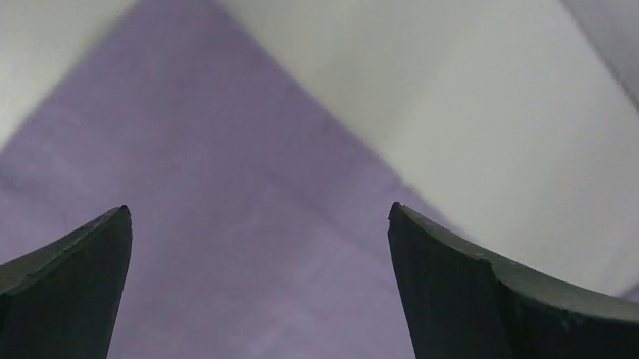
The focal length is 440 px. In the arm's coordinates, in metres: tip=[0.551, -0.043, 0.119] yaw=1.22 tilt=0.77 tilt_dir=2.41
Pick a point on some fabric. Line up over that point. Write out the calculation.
Fabric: at (179, 132)
Going straight down, the gripper lands at: (199, 165)
Error right in the picture: about -0.010 m
Error up in the picture: about 0.019 m
Picture right, in the arm's axes = (cos(yaw), sin(yaw)) = (cos(1.22), sin(1.22)) = (0.344, 0.939)
Picture up, in the arm's axes = (-sin(yaw), cos(yaw)) = (-0.939, 0.344)
Move = error right * picture right + error up * picture up = -0.010 * (0.344, 0.939) + 0.019 * (-0.939, 0.344) = (-0.021, -0.003) m
Goal = tip + move = (0.551, -0.043) + (-0.021, -0.003) = (0.530, -0.046) m
Distance to move = sqrt((-0.021)^2 + (-0.003)^2) = 0.021 m
Lined up already (within 0.02 m)? 0.021 >= 0.02, so no
